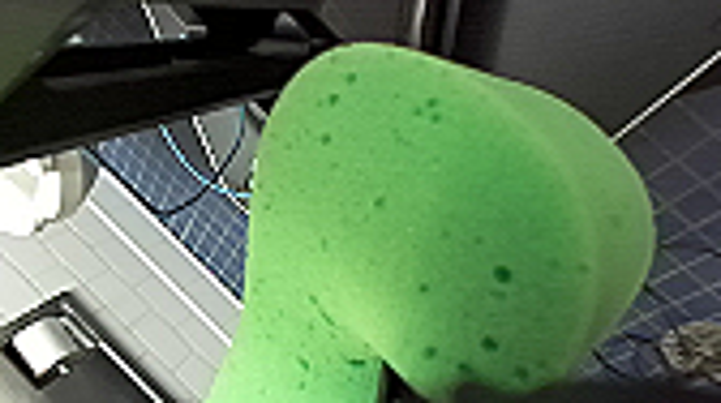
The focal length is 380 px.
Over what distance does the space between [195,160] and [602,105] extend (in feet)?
1.592

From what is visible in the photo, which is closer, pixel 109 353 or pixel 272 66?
pixel 272 66

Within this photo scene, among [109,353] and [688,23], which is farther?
[109,353]

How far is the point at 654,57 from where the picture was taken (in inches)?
11.52

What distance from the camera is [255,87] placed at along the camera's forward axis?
191mm

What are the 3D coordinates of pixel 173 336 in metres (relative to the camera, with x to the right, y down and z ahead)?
(-0.464, 0.347, 0.982)

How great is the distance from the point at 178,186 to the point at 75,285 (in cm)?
35.6

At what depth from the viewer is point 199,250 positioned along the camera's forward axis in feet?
3.625

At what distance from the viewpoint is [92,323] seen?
0.904m

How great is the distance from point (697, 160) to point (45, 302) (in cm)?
128.5

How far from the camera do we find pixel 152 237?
3.619 ft

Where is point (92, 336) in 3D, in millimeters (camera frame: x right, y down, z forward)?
(-609, 312, 880)

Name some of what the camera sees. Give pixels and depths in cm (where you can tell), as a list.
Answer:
- blue-tiled floor (697, 280): 59.0 cm
- sponge (431, 216)

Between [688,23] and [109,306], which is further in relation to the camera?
[109,306]

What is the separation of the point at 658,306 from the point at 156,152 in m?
1.084

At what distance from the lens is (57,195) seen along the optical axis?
0.543 metres

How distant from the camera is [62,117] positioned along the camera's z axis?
0.388 feet

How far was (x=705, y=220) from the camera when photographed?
55.1 cm
